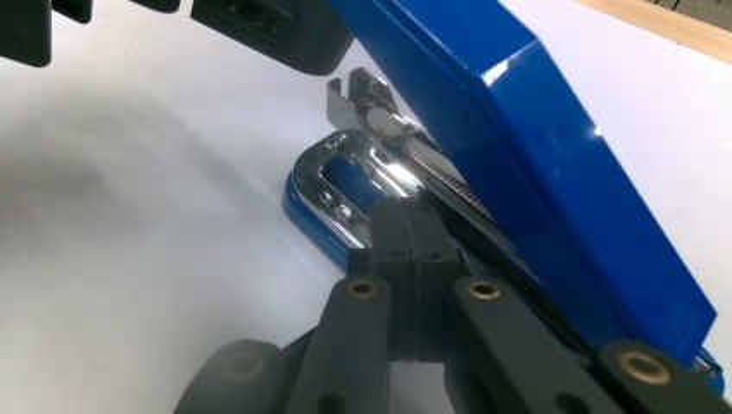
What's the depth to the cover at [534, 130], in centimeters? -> 6.7
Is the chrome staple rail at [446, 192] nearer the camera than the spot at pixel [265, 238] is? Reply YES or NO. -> YES.
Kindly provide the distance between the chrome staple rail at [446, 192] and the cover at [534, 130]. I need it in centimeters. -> 3.5
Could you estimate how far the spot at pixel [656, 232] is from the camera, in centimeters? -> 7.1
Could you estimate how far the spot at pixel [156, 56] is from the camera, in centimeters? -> 18.7
